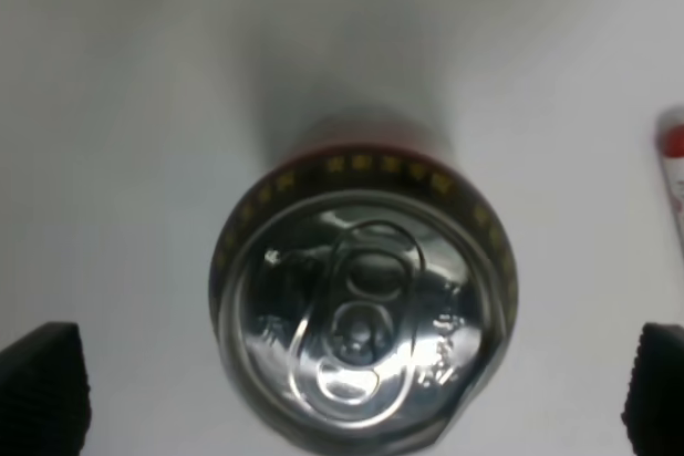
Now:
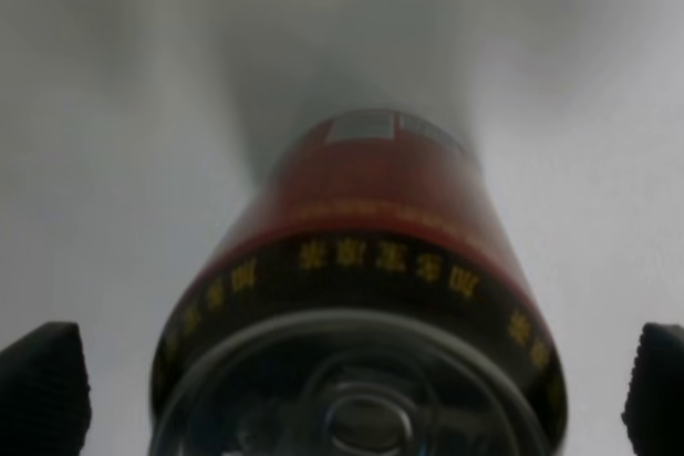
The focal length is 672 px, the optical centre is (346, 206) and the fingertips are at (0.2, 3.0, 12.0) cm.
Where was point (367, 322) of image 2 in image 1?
[376, 203]
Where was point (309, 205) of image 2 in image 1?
[328, 142]
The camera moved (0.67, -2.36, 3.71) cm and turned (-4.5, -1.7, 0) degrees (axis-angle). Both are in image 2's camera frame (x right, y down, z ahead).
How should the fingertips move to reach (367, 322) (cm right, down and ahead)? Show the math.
In image 1: (376, 203)
Lens distortion: small
Without the rotation = (376, 203) rotated by (4.5, 1.7, 0) degrees = (396, 150)
Shift in y = 150 - 322 = -172 px
Pixels from centre = 150 - 206 = -56 px
Depth = (focal length * move down - pixels from centre * move ahead) / shift = (672 * (-2.36) - (-56) * 3.71) / (-172) = (-1585.92 - (-207.76)) / (-172) = -1378.16 / (-172) = 8.0 cm
Right of the camera = (x - centre x) * depth / focal length = (367 - 346) * 8.0 / 672 = 0.2 cm
Down from the camera = (y - centre y) * depth / focal length = (322 - 206) * 8.0 / 672 = 1.4 cm
Offset = (right, down, depth) - fingertips = (0.2, 1.4, 8.0) - (0.2, 3.0, 12.0) = (0.0, -1.6, -4.0) cm
Is that point where the fingertips would close? no
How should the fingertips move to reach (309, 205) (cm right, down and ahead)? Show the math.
In image 1: (328, 142)
Lens distortion: small
Without the rotation = (328, 142) rotated by (4.5, 1.7, 0) degrees = (348, 88)
Shift in y = 88 - 205 = -117 px
Pixels from centre = 88 - 206 = -118 px
Depth = (focal length * move down - pixels from centre * move ahead) / shift = (672 * (-2.36) - (-118) * 3.71) / (-117) = (-1585.92 - (-437.78)) / (-117) = -1148.14 / (-117) = 9.8 cm
Right of the camera = (x - centre x) * depth / focal length = (309 - 346) * 9.8 / 672 = -0.5 cm
Down from the camera = (y - centre y) * depth / focal length = (205 - 206) * 9.8 / 672 = 0.0 cm
Offset = (right, down, depth) - fingertips = (-0.5, 0.0, 9.8) - (0.2, 3.0, 12.0) = (-0.7, -3.0, -2.2) cm
Is that point where the fingertips would close? no
